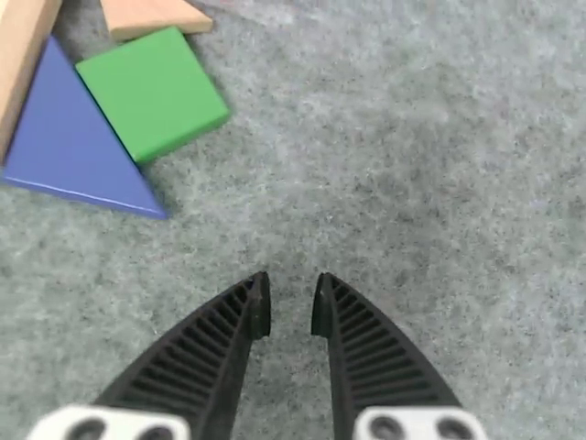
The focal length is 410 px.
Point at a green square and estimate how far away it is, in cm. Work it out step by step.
Position in the image: (151, 92)
Opposite edges: (125, 44), (187, 142)
Apparent span = √((187 − 125)² + (142 − 44)²) = 116 px
Actual span ≈ 3.8 cm
Depth = focal length × actual span ÷ apparent span = 410 × 3.8 ÷ 116 = 13.4 cm
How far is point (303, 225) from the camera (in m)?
0.151
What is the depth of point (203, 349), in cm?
9.4
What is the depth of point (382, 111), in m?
0.163
